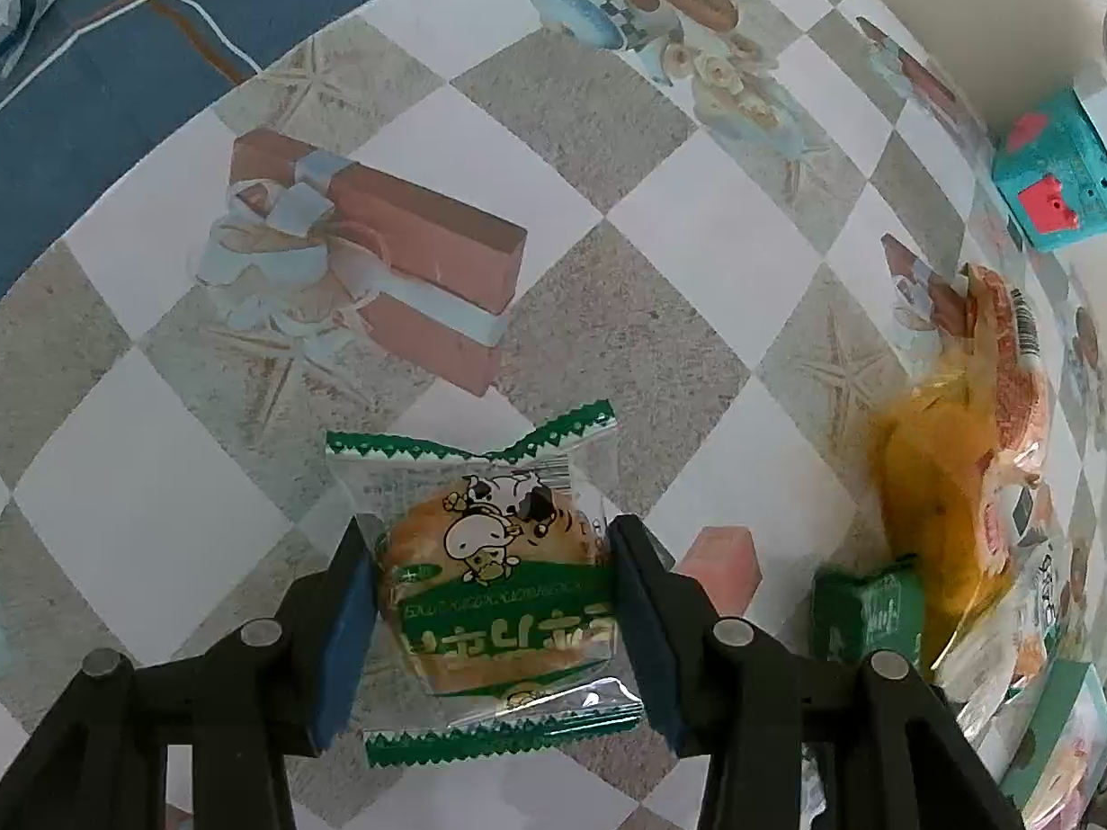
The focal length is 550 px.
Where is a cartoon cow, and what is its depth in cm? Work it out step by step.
Pixel: (480, 538)
Edges: (445, 548), (507, 548)
Size in pixels = 507 - 445 = 62 px
Actual size ≈ 1.2 cm
Depth = focal length × actual size / size in pixels = 550 × 1.2 / 62 = 10.6 cm
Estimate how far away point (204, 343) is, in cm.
12.9
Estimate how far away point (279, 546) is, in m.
0.12
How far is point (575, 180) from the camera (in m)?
0.16
